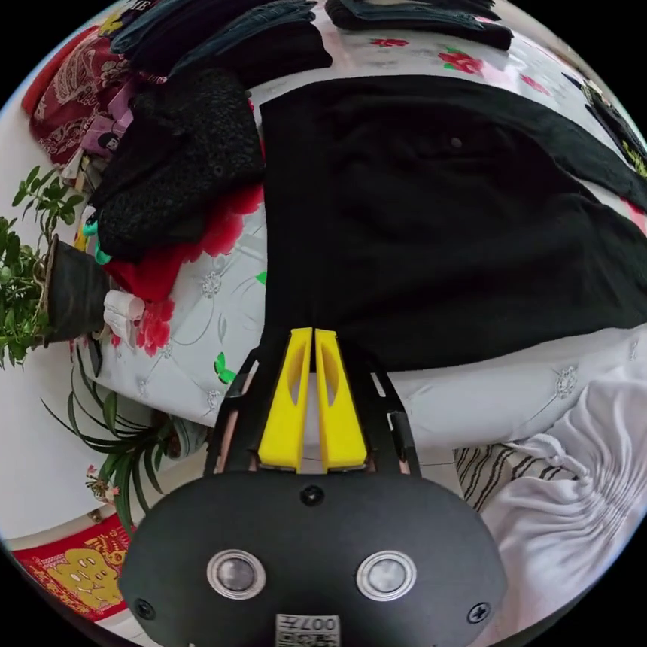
[request] Which is the closer of the two, the spot at <253, 274> or the spot at <420, 209>?
[reply] The spot at <420, 209>.
[request] What's the depth to the spot at <208, 219> in millimeters?
[reply] 275mm.
[request] How much distance separates the camera from the spot at <215, 306> in millimeters?
[reply] 268mm.
[request] Camera distance of the spot at <208, 341> in millimeters?
[reply] 267mm.
[request] Which is at a greater distance from the camera, the spot at <135, 325> or the spot at <167, 211>?
[reply] The spot at <135, 325>.
[request] Checking: how far is the spot at <208, 219> from the spot at <420, 209> in millimeters?
[reply] 292mm.
